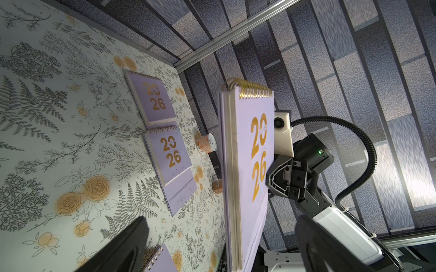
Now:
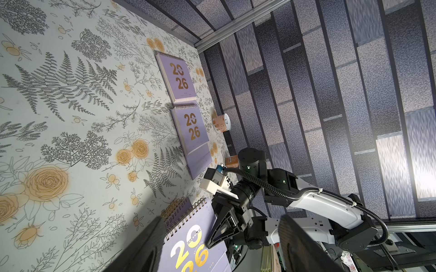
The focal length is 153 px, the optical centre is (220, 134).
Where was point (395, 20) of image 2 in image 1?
[364, 36]
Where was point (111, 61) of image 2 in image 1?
[60, 81]
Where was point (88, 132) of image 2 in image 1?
[8, 176]
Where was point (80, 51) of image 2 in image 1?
[8, 68]
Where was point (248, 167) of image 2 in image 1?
moved
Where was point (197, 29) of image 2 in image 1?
[175, 48]
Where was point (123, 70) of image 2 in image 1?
[77, 91]
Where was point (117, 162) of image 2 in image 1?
[58, 213]
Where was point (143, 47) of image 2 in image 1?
[109, 66]
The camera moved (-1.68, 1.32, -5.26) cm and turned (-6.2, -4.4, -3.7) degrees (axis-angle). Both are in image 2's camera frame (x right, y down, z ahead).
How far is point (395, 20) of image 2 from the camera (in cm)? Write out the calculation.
In image 1: (364, 36)
Lens distortion: small, but non-square pixels can throw off triangulation
Depth ~ 54.9 cm
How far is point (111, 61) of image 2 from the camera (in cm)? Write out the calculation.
In image 1: (60, 81)
Lens distortion: small
Without the rotation = (60, 81) rotated by (6.2, 4.4, 3.7) degrees = (80, 57)
Shift in x = 80 - 111 = -31 px
Pixels from centre = 80 - 220 = -140 px
Depth = (focal length * move right - pixels from centre * move ahead) / shift = (153 * (-1.68) - (-140) * (-5.26)) / (-31) = (-257.04 - 736.4) / (-31) = -993.44 / (-31) = 32.0 cm
